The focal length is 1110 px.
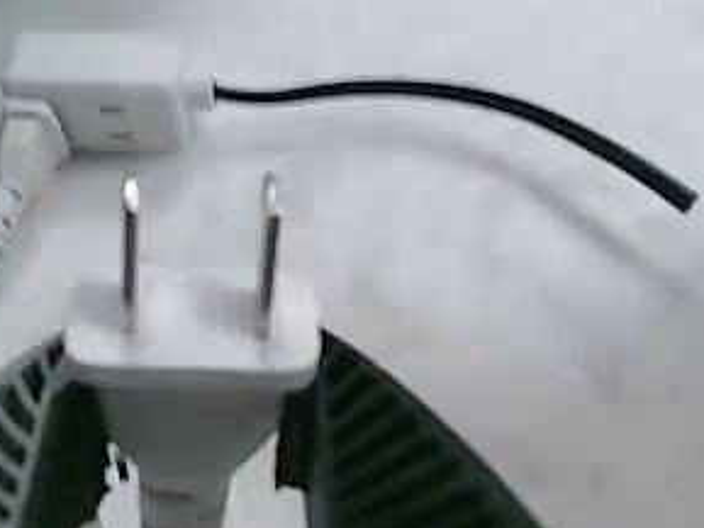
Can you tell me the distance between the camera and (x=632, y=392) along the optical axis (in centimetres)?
23.5

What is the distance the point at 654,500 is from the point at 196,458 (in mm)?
127

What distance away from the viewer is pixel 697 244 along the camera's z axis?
9.98 inches

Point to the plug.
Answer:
[191,341]

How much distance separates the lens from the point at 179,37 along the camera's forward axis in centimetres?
28.4

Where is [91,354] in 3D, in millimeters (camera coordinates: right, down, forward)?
(-26, 9, 109)

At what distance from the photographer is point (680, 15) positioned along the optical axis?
288 mm

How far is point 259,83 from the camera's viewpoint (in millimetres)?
279

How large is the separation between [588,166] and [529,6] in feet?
0.17

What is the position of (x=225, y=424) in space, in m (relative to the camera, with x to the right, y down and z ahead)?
(-0.013, 0.017, 0.117)

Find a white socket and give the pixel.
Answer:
(105, 93)

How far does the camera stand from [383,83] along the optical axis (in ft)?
0.90

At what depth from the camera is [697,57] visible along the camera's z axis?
11.08 inches

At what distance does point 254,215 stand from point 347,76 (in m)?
0.05

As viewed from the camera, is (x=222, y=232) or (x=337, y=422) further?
(x=222, y=232)

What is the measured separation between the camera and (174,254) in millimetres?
254

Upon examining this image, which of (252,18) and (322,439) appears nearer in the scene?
(322,439)

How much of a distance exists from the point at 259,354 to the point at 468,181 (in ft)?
0.52
